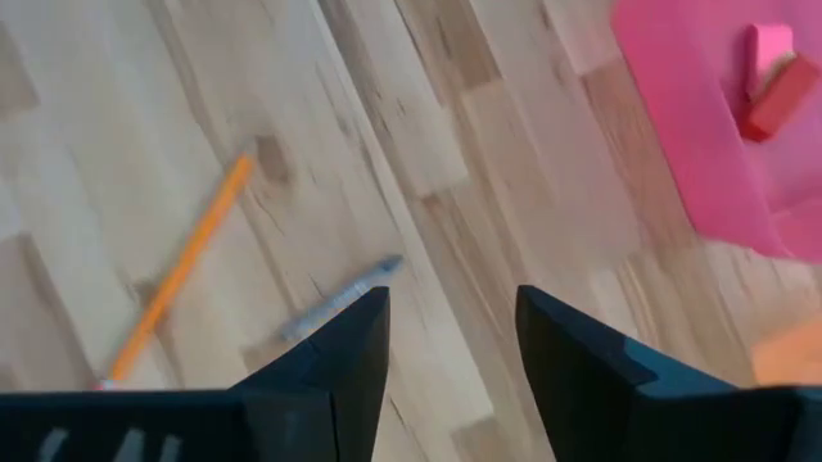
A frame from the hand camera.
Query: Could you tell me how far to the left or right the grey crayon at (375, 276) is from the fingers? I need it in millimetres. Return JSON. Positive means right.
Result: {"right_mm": -38}
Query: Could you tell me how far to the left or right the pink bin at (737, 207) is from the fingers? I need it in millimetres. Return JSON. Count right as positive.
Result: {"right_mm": 194}
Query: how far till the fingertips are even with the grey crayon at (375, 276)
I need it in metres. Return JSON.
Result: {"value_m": 0.138}
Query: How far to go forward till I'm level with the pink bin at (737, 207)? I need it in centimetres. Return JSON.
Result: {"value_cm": 16.0}
